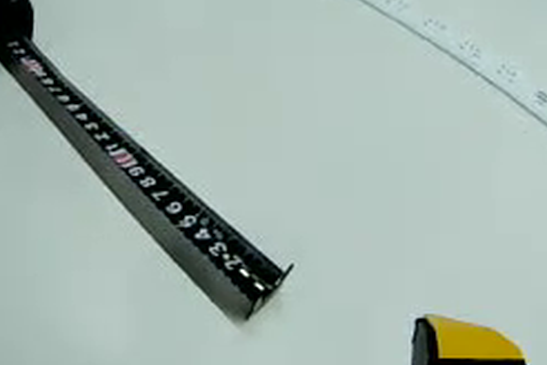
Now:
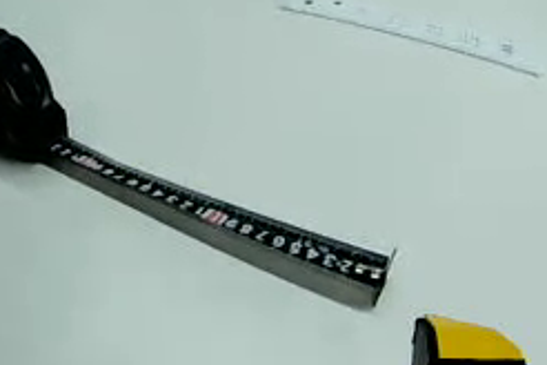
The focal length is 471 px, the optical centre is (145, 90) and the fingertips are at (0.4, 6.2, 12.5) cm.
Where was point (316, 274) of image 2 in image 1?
[198, 260]
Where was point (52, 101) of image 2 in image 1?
out of view
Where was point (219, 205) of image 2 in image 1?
[133, 148]
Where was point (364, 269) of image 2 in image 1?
[250, 274]
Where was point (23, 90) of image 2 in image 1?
out of view
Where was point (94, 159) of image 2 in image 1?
[41, 65]
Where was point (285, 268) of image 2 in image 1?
[170, 240]
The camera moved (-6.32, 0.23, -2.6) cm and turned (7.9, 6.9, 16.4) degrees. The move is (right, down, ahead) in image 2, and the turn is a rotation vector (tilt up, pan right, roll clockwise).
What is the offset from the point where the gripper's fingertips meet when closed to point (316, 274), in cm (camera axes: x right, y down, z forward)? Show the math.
Same point in image 1: (198, 260)
Lens distortion: too large to triangulate
Depth ≈ 21.6 cm
Right of the camera ≈ 8.7 cm
Down from the camera ≈ 9.4 cm
Offset = (right, down, depth) - fingertips = (8.7, 9.4, 21.6) - (0.4, 6.2, 12.5) = (8.3, 3.2, 9.1) cm
Between the fingers? no
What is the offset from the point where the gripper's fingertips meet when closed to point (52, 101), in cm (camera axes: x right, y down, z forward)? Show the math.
Same point in image 1: out of view, so can't triangulate
Depth ≈ 32.9 cm
Right of the camera = (x - centre x) × depth / focal length = (52 - 145) × 32.9 / 471 = -6.5 cm
Down from the camera = (y - centre y) × depth / focal length = (101 - 90) × 32.9 / 471 = 0.8 cm
Offset = (right, down, depth) - fingertips = (-6.5, 0.8, 32.9) - (0.4, 6.2, 12.5) = (-6.9, -5.4, 20.4) cm
Between the fingers? no
